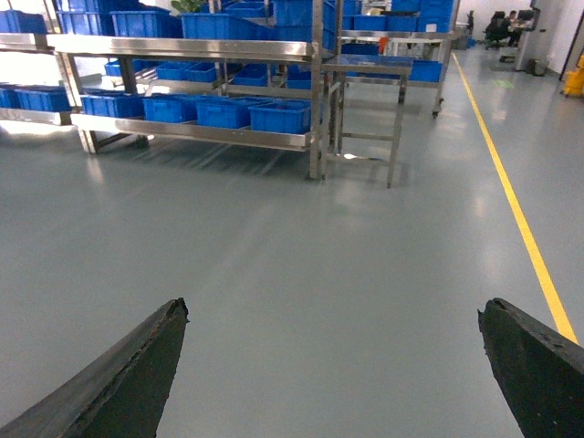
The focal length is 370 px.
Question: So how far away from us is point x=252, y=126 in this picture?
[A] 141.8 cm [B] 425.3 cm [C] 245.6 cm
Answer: [C]

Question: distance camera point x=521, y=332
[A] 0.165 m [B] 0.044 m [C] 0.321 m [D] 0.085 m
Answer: [D]

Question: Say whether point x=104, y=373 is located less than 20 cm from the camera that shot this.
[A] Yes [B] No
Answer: [A]

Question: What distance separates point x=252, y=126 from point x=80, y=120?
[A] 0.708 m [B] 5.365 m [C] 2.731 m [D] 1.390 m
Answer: [D]

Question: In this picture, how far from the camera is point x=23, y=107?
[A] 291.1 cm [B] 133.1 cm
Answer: [A]

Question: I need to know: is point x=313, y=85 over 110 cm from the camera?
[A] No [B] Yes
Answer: [B]

